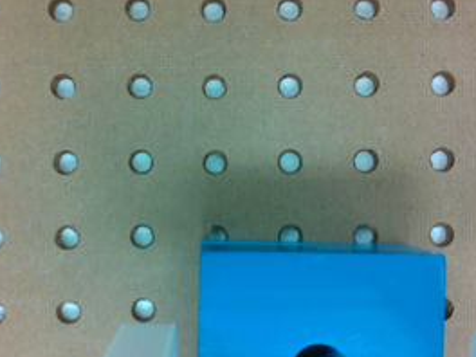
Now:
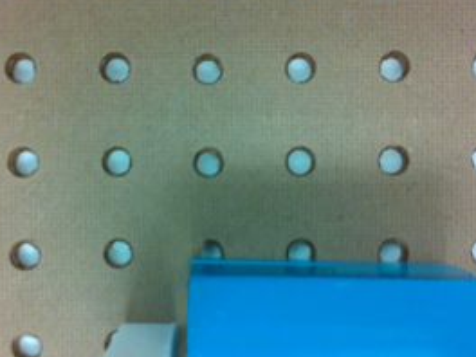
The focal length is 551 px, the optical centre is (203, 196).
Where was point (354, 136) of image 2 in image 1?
[333, 141]
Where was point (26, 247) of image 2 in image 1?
[67, 231]
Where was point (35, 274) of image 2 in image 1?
[75, 253]
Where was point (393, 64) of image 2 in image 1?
[366, 82]
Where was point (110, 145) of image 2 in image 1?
[136, 148]
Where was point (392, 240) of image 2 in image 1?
[364, 226]
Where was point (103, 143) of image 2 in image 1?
[130, 147]
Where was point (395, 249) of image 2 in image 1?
[368, 233]
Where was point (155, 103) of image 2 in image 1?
[172, 114]
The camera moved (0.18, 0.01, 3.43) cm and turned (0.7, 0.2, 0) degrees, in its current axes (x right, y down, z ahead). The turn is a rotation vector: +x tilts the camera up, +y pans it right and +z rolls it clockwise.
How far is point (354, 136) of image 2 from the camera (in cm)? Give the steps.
Same point in image 1: (333, 141)
Lens distortion: small
Corrected for the turn = (333, 141) rotated by (-0.7, -0.2, 0) degrees = (331, 148)
Disparity in x = 331 − 354 = -23 px
Pixels from centre = 331 − 203 = 128 px
Depth = (focal length × move right − pixels from centre × move ahead) ÷ disparity = (551 × 0.18 − 128 × 3.43) ÷ (-23) = (99.18 − 439.04) ÷ (-23) = -339.86 ÷ (-23) = 14.8 cm
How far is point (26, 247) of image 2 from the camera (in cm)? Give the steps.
Same point in image 1: (67, 231)
Lens distortion: small
Corrected for the turn = (67, 231) rotated by (-0.7, -0.2, 0) degrees = (65, 238)
Disparity in x = 65 − 26 = 39 px
Pixels from centre = 65 − 203 = -138 px
Depth = (focal length × move right − pixels from centre × move ahead) ÷ disparity = (551 × 0.18 − (-138) × 3.43) ÷ 39 = (99.18 − (-473.34)) ÷ 39 = 572.52 ÷ 39 = 14.7 cm
